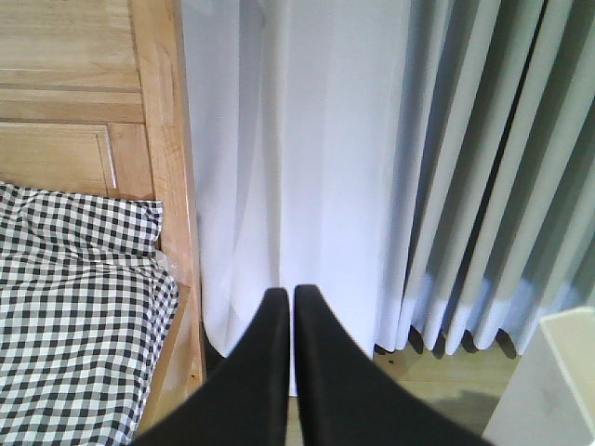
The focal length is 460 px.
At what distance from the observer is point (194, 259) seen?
94.2 centimetres

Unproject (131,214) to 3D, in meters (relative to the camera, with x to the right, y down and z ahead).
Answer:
(-0.283, 0.020, 0.838)

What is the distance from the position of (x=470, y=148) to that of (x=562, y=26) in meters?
0.295

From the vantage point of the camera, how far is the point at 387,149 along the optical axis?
91.0 cm

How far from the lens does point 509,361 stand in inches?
52.85

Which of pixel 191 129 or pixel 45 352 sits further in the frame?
pixel 191 129

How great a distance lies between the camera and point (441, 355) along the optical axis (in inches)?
53.27

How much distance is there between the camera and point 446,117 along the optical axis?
38.80 inches

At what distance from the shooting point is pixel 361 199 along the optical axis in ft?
3.131

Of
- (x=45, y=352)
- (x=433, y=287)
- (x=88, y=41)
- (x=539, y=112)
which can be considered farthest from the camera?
(x=433, y=287)

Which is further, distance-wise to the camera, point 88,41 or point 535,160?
point 535,160

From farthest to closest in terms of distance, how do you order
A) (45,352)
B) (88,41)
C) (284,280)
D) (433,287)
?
(433,287) > (284,280) > (88,41) > (45,352)

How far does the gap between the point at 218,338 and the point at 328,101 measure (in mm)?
562

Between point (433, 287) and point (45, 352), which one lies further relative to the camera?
point (433, 287)

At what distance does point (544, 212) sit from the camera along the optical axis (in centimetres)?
112.5

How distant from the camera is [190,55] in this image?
2.811 feet

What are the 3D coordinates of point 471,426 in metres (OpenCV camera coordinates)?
(0.457, 0.557, 1.158)

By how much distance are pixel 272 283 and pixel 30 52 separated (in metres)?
0.616

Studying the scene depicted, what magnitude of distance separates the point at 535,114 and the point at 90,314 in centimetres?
100.3

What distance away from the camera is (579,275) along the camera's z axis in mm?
1259

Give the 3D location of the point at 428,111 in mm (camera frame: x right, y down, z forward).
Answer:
(291, -192, 962)

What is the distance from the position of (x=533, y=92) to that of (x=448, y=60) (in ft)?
0.595

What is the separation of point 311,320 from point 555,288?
1.327 meters
